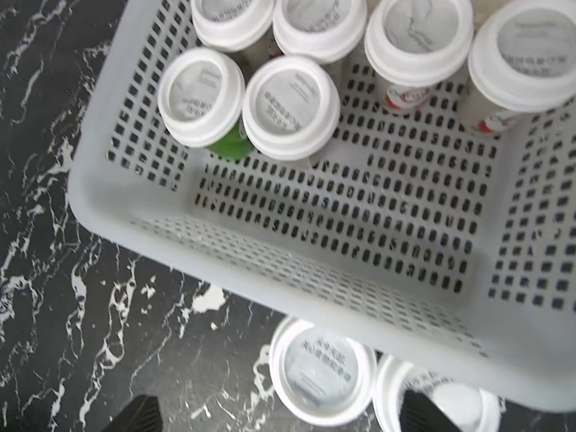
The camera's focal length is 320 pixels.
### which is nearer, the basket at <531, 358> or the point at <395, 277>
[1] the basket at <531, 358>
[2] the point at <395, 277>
[1]

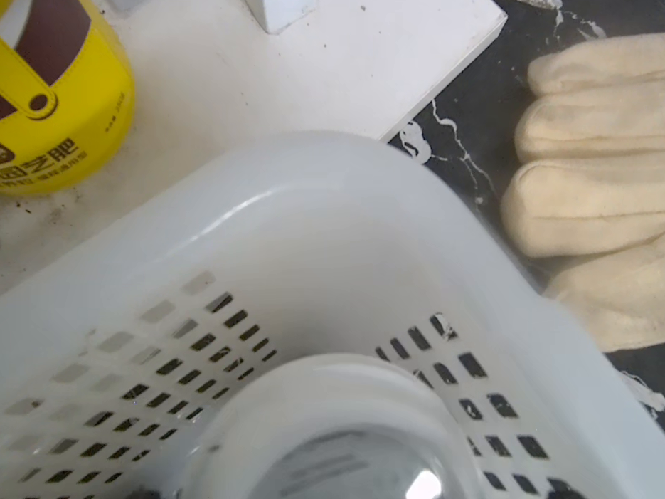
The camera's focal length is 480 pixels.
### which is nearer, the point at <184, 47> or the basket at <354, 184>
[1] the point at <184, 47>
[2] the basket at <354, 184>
[2]

